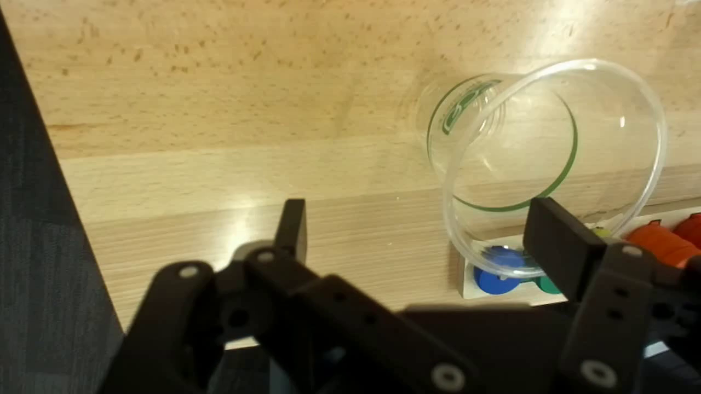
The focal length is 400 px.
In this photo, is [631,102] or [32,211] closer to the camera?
[631,102]

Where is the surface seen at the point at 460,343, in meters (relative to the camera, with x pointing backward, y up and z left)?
(-0.073, -0.027, -0.020)

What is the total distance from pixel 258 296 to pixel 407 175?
191 mm

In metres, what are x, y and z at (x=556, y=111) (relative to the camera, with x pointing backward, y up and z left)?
(-0.286, 0.061, -0.145)

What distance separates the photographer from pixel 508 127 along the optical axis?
28.5 centimetres

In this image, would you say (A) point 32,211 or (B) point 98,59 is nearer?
(B) point 98,59

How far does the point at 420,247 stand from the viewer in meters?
0.310

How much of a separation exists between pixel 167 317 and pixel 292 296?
27mm

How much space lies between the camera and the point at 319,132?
26.4cm

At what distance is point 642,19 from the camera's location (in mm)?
270

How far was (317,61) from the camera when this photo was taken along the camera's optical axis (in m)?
0.247

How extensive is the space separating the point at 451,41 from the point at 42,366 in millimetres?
1551

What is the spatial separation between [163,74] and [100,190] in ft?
0.283

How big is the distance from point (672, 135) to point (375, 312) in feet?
1.118

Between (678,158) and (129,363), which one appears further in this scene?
(678,158)

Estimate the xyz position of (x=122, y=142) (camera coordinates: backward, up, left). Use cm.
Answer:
(-24.8, 3.5, 14.1)

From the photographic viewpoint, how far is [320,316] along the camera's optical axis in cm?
8.5

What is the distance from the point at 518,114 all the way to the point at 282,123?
6.45 inches

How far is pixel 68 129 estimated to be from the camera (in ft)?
0.790

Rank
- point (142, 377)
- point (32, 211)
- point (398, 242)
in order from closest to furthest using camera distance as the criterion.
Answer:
point (142, 377)
point (398, 242)
point (32, 211)

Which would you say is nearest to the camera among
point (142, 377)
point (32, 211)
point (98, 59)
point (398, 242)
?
point (142, 377)

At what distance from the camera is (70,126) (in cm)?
24.0

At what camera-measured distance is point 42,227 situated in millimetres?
1085
